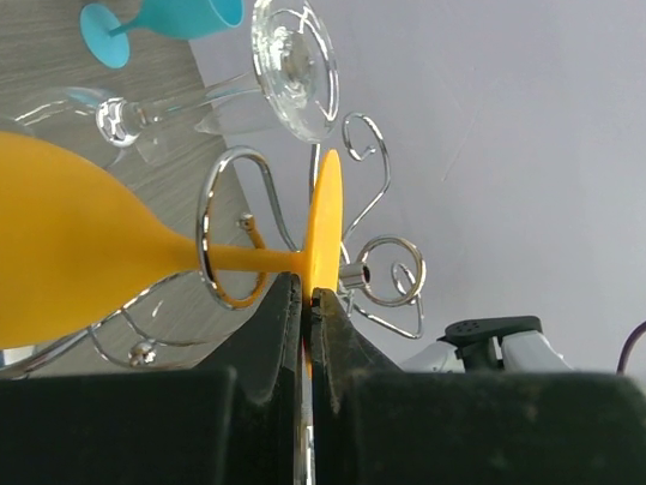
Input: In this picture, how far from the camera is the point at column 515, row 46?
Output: Roughly 68.3 centimetres from the viewpoint.
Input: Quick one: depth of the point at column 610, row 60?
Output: It's about 66.3 centimetres away.
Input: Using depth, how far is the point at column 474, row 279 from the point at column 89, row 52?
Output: It comes to 64.1 centimetres.
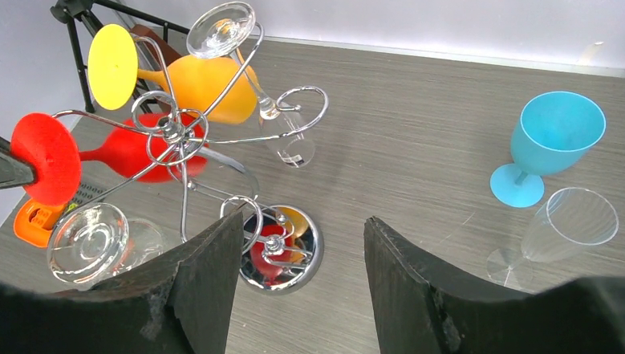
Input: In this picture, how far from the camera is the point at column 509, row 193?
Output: Roughly 53.3 centimetres from the viewpoint.
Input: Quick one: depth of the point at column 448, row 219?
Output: It's about 53.6 centimetres away.
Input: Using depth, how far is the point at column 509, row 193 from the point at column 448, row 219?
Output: It comes to 10.2 centimetres.
